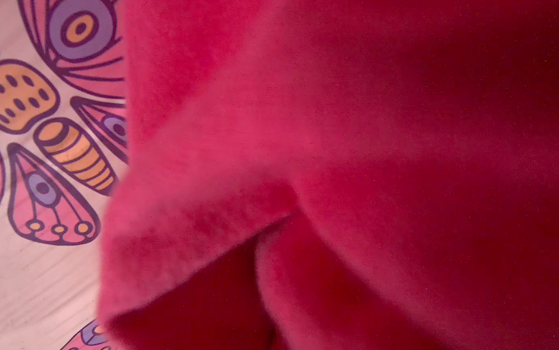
In three-dimensional space, how far apart are the spot at (112, 23) and the spot at (5, 155)? A rough figure will do.
Answer: 9 centimeters
In three-dimensional space, how far apart are the spot at (30, 221) and the spot at (67, 145)? A rough figure will do.
Answer: 5 centimeters
In three-dimensional space, how far apart are the spot at (110, 162) and the spot at (17, 70)? A rough figure will do.
Answer: 6 centimeters
Depth difference? the spot at (30, 221) vs. the spot at (44, 24). A rough figure will do.
Answer: 3 centimeters
From where this photo was taken, how far away is the spot at (112, 23)? A rough figure will do.
Answer: 13 centimeters
Please tell me the depth of the spot at (67, 145) as seen from the camera. A rough figure will do.
Answer: 14 centimeters
What distance is the spot at (110, 162) from the camera at? A rough figure will do.
Answer: 16 centimeters
Let me know the depth of the spot at (17, 70). A rough figure will do.
Answer: 12 centimeters
